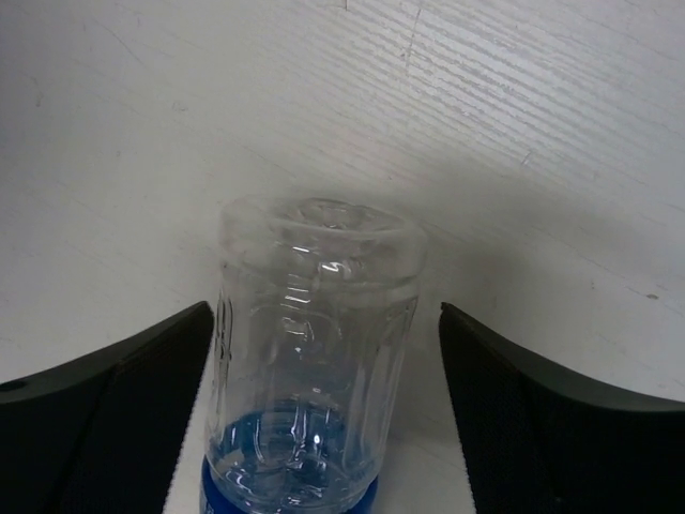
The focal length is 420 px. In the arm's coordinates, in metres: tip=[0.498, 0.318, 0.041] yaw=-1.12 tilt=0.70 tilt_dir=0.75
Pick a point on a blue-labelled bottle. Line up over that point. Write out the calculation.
Blue-labelled bottle: pixel (316, 353)
Spot straight below the gripper: (327, 307)
Gap right in the picture ≈ -0.004 m
Gap up in the picture ≈ -0.017 m
Picture right, in the arm's axes = (cos(yaw), sin(yaw)) = (cos(-1.12), sin(-1.12)) = (0.436, -0.900)
Picture up, in the arm's axes = (-sin(yaw), cos(yaw)) = (0.900, 0.436)
Move = gap right · picture right + gap up · picture up = -0.004 · (0.436, -0.900) + (-0.017) · (0.900, 0.436) = (-0.017, -0.004) m
Target = tip + move = (0.498, 0.318) + (-0.017, -0.004) = (0.481, 0.314) m
Length of the move = √((-0.017)² + (-0.004)²) = 0.017 m
Lined up already (within 0.02 m)? 0.017 < 0.02, so yes
